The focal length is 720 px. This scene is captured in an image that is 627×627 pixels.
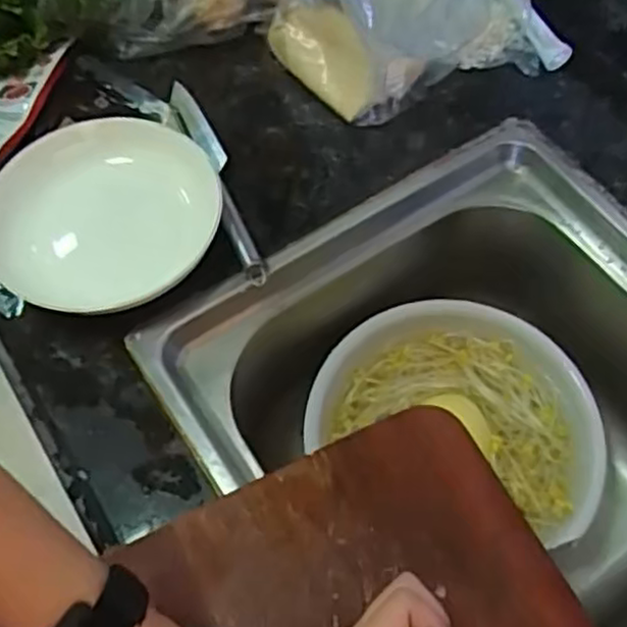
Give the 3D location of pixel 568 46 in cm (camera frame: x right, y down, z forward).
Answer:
(22.8, -23.9, 63.6)

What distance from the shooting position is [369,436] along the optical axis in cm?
47.4

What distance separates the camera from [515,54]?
2.116ft

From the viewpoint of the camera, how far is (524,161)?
61.6 cm

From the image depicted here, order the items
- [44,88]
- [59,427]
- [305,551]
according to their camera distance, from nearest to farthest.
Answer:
[305,551] < [59,427] < [44,88]

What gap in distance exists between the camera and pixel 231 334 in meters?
0.555

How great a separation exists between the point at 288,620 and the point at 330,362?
0.835 ft

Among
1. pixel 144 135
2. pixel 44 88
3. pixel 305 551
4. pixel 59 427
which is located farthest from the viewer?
pixel 44 88

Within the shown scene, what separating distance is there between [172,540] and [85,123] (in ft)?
1.080

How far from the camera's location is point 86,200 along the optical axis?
56.2cm

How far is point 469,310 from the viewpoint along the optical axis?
654 mm

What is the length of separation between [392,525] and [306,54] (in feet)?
1.293

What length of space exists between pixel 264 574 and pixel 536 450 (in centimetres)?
29.9

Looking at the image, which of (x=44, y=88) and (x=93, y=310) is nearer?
(x=93, y=310)

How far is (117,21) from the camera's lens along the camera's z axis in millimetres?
637

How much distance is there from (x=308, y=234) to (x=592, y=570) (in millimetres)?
390

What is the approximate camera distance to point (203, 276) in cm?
54.5

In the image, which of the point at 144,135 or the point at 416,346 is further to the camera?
the point at 416,346

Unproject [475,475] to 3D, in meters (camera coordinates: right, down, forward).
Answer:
(0.105, 0.105, 0.464)

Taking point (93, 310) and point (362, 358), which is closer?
point (93, 310)

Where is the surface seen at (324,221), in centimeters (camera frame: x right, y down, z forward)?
(0.9, -7.3, 57.5)

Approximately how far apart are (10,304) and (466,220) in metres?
0.372

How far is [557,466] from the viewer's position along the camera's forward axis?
0.617 m
